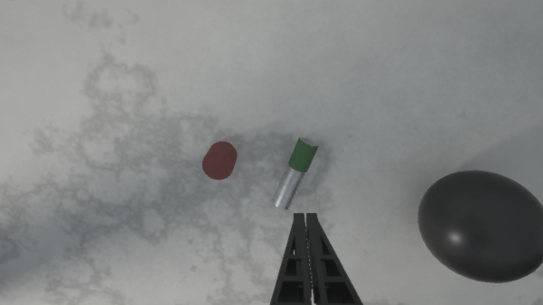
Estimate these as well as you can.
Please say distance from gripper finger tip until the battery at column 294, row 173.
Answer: Close to 5.8 cm.
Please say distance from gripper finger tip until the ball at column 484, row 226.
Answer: Close to 9.8 cm.
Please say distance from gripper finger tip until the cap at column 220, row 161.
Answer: Close to 7.1 cm.
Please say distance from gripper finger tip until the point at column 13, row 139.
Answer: Close to 20.8 cm.
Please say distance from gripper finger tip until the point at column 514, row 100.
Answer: Close to 16.7 cm.
